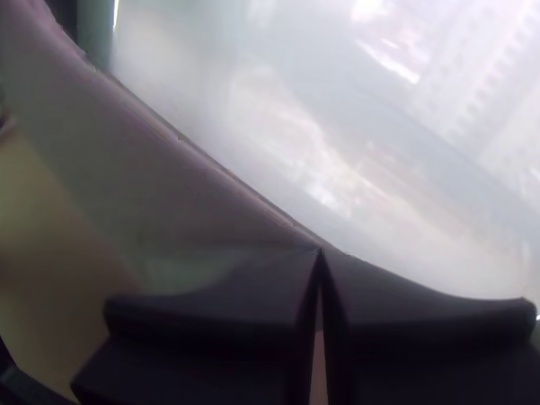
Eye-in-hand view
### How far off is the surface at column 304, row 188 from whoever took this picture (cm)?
89.2 centimetres

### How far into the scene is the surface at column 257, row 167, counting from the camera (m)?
0.968 metres

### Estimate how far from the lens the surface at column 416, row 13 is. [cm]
44.9 centimetres

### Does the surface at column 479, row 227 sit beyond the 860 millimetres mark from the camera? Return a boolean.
false

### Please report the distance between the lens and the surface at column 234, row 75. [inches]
31.9 inches

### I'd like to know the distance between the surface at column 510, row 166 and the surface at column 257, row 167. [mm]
715 millimetres

